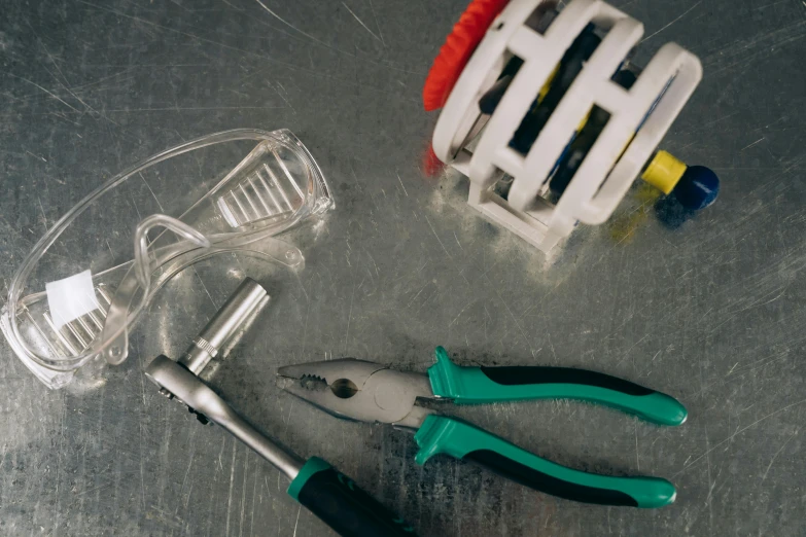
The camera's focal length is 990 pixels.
will need to grip the blue plastic knob @ <697, 187>, how wide is it
Roughly is fine. Tell me briefly.

Looks like 2 cm.

How long does the black rubber grip @ <560, 378> measure from end to end? Roughly is fine. Tell me briefly.

Probably 8 cm.

For a two-finger grasp, how wide is the plier jaw @ <359, 391>? Roughly is fine. Tell me briefly.

Around 3 cm across.

Counting whichever dimension is longest, which is bigger, the green handle grip @ <535, 466> or the pliers @ <475, 442>? Answer in a sentence.

The pliers comes out bigger.

How much length does the plier jaw @ <359, 391> have? Roughly is fine. Tell me briefly.

Roughly 7 cm at its longest.

Let me check the distance from the green handle grip @ <535, 466> to the black rubber grip @ <560, 378>. Roughly is fine. Tell me briefly.

About 4 cm.

